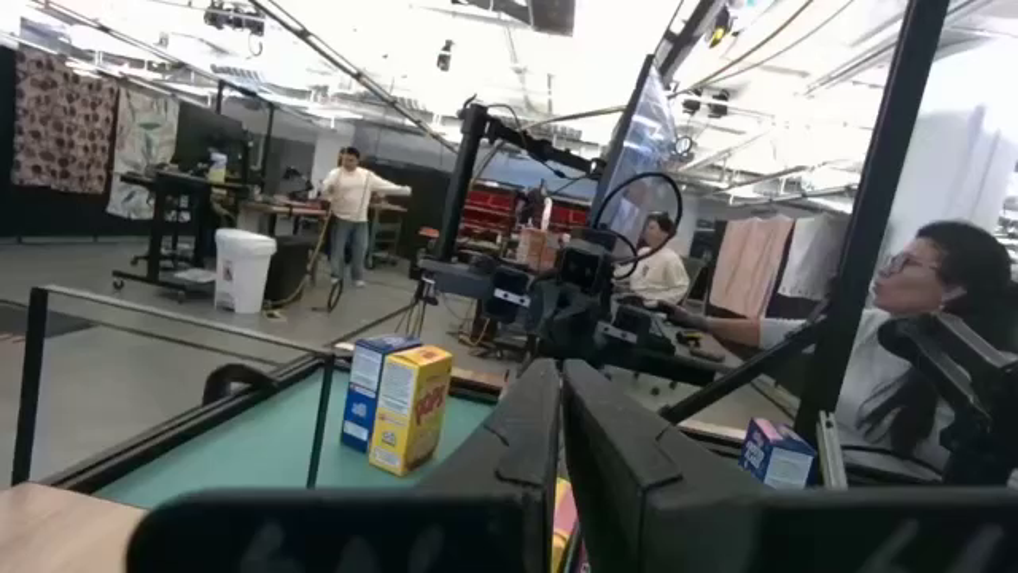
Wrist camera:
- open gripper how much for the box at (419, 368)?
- Around 0.071 m
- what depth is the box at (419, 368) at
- Around 0.521 m
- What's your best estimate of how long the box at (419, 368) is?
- Around 0.133 m
